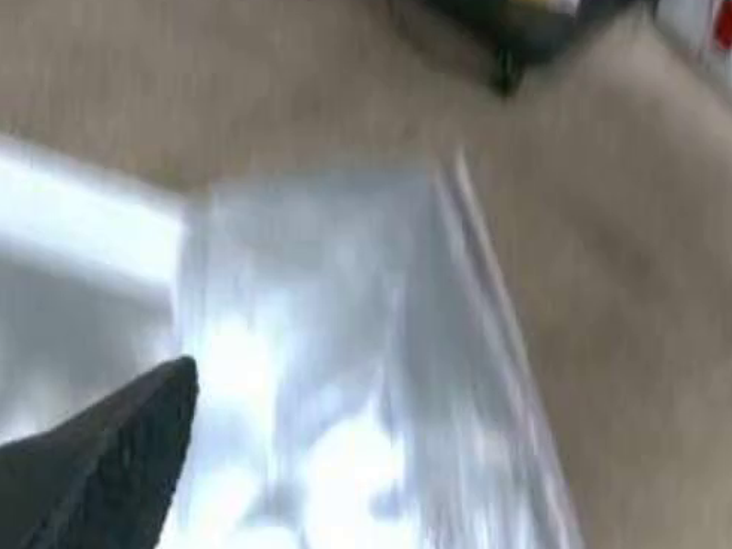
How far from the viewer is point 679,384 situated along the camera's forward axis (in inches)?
26.79

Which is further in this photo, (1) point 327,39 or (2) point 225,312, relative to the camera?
(1) point 327,39

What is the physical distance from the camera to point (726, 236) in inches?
33.92

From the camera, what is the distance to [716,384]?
2.269ft

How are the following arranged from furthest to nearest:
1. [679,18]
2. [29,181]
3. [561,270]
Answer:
[679,18] > [561,270] > [29,181]

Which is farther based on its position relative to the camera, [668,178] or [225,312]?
[668,178]

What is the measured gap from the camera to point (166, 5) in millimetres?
906

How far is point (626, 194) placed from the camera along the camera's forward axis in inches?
34.24

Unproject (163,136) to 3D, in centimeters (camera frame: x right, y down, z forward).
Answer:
(-20.2, -10.2, 76.1)

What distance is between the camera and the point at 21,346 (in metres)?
0.267

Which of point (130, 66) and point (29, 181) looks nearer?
point (29, 181)

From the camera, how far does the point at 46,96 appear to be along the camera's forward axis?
76.3cm

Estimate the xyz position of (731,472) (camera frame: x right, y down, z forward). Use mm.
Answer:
(330, 134, 619)

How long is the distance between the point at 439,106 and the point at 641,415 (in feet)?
1.284

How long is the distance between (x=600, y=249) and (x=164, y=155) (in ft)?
1.520

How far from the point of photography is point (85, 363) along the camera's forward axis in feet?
0.894

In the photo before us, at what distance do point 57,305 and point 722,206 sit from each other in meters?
0.852

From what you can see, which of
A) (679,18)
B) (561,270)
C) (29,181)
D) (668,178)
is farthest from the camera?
(679,18)

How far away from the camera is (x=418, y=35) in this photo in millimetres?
987

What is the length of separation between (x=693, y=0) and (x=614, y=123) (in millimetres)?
271

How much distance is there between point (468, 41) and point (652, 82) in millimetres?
284

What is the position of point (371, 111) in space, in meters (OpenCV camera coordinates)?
(0.009, -0.140, 0.863)

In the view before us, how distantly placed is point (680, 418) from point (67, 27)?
28.13 inches
